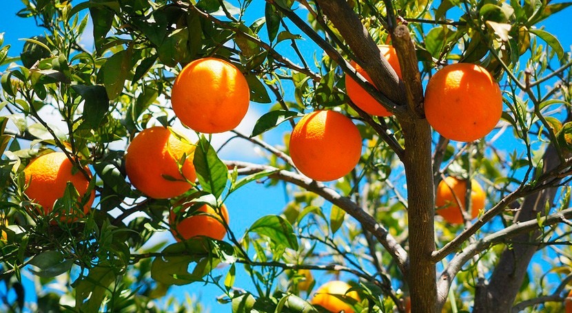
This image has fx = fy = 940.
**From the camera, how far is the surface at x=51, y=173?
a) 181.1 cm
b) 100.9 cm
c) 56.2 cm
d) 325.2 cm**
b

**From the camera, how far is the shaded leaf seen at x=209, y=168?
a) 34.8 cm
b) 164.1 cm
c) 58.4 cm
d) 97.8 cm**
d

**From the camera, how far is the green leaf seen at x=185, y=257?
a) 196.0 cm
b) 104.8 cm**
b

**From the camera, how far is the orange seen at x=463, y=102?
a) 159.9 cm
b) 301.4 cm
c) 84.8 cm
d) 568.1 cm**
c

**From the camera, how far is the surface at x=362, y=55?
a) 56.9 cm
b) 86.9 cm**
b

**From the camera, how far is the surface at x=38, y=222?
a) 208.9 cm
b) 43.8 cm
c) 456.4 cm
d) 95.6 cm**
d

